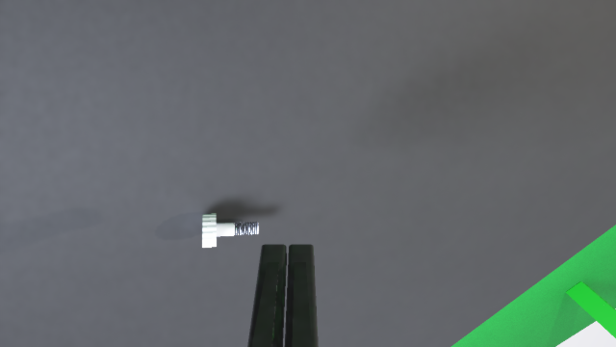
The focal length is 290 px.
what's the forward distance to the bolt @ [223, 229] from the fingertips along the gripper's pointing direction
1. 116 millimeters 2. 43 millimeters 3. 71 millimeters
2
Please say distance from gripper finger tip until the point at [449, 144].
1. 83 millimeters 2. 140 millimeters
2
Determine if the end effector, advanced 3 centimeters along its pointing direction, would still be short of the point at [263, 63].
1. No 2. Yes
2
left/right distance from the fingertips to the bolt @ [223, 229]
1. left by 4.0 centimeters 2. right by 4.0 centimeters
1
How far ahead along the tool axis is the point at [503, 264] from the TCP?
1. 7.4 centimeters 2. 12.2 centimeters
2
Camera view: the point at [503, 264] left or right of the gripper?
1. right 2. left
1
